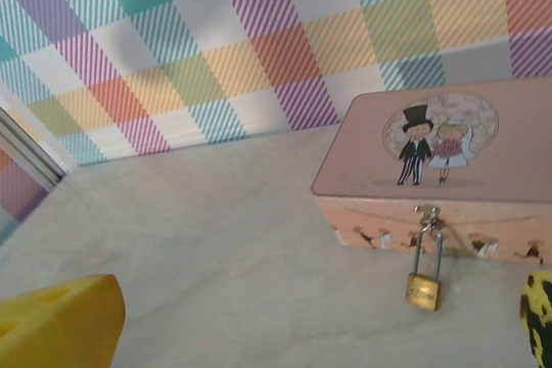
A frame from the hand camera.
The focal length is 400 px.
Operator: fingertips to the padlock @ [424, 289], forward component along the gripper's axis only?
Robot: 19.7 centimetres.
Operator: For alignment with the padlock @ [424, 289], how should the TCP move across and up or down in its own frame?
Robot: 9.7 centimetres right, 20.6 centimetres down.
